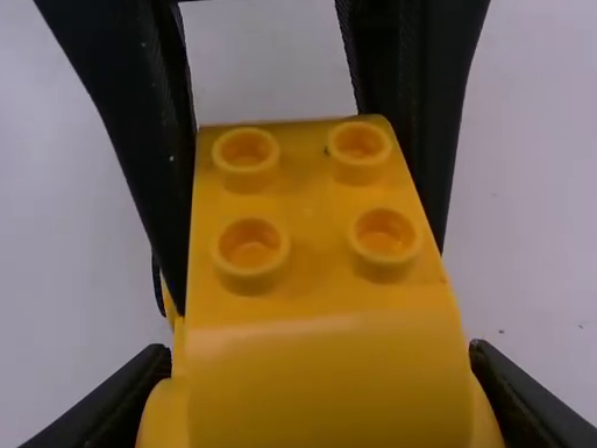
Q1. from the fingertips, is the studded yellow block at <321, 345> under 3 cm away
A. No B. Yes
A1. A

